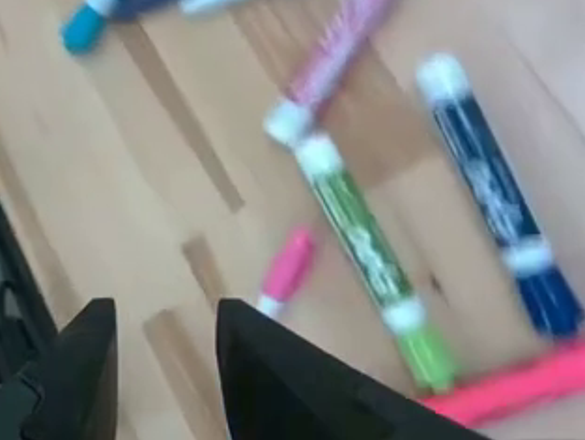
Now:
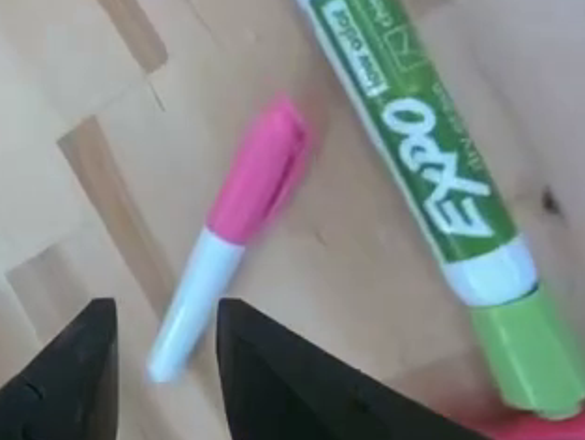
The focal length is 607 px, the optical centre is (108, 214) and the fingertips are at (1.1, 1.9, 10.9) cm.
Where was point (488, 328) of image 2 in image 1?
[405, 345]
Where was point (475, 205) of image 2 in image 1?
[390, 277]
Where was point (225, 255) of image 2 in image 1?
[272, 308]
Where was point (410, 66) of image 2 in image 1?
[359, 214]
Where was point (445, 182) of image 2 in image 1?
[375, 265]
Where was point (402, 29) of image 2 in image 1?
[355, 197]
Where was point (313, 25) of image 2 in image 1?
[316, 195]
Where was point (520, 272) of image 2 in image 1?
[419, 315]
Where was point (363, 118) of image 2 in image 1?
[339, 238]
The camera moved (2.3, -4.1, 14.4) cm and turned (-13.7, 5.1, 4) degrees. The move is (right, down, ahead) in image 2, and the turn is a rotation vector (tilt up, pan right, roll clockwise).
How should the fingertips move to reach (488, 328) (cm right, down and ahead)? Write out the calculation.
Same point in image 1: (405, 345)
Lens distortion: small
Corrected for the turn = (405, 345) rotated by (13.7, -5.1, -4) degrees = (339, 178)
Parallax in y = 178 − 328 = -150 px
Pixels from centre = 178 − 214 = -36 px
Depth = (focal length × move down − pixels from centre × move ahead) ÷ parallax = (607 × (-4.1) − (-36) × 14.4) ÷ (-150) = (-2488.7 − (-518.4)) ÷ (-150) = -1970.3 ÷ (-150) = 13.1 cm
Right of the camera = (x − centre x) × depth ÷ focal length = (488 − 108) × 13.1 ÷ 607 = 8.2 cm
Down from the camera = (y − centre y) × depth ÷ focal length = (328 − 214) × 13.1 ÷ 607 = 2.5 cm
Offset = (right, down, depth) − fingertips = (8.2, 2.5, 13.1) − (1.1, 1.9, 10.9) = (7.1, 0.6, 2.2) cm
Between the fingers? no
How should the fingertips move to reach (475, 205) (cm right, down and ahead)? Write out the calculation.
Same point in image 1: (390, 277)
Lens distortion: small
Corrected for the turn = (390, 277) rotated by (13.7, -5.1, -4) degrees = (327, 114)
Parallax in x = 327 − 475 = -148 px
Pixels from centre = 327 − 108 = 219 px
Depth = (focal length × move right − pixels from centre × move ahead) ÷ parallax = (607 × 2.3 − 219 × 14.4) ÷ (-148) = (1396.1 − 3153.6) ÷ (-148) = -1757.5 ÷ (-148) = 11.9 cm
Right of the camera = (x − centre x) × depth ÷ focal length = (475 − 108) × 11.9 ÷ 607 = 7.2 cm
Down from the camera = (y − centre y) × depth ÷ focal length = (205 − 214) × 11.9 ÷ 607 = -0.2 cm
Offset = (right, down, depth) − fingertips = (7.2, -0.2, 11.9) − (1.1, 1.9, 10.9) = (6.1, -2.1, 1.0) cm
Between the fingers? no
